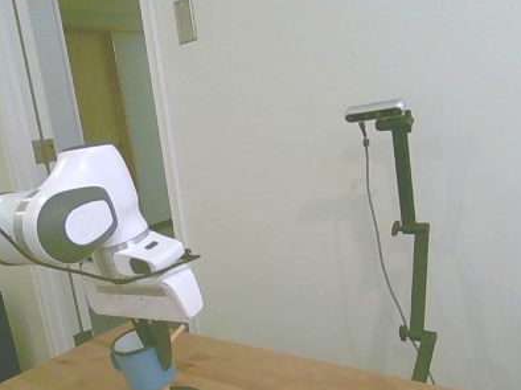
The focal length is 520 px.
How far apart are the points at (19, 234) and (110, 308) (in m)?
0.212
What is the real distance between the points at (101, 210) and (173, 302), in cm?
15.5
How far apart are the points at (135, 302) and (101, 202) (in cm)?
17.0
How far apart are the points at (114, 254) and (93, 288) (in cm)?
11.9
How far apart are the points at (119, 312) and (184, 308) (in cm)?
13.3
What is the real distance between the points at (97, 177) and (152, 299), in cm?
18.1
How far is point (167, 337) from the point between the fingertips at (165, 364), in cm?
4.9
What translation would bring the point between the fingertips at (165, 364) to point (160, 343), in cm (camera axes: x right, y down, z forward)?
-0.5, -3.8, -3.4
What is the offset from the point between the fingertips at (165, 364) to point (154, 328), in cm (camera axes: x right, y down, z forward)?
-1.3, -6.0, -4.4
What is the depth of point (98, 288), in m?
0.779
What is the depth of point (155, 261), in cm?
66.5
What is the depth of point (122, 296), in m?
0.751
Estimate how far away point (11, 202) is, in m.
0.636
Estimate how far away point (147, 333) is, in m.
0.771
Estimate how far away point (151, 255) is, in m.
0.675
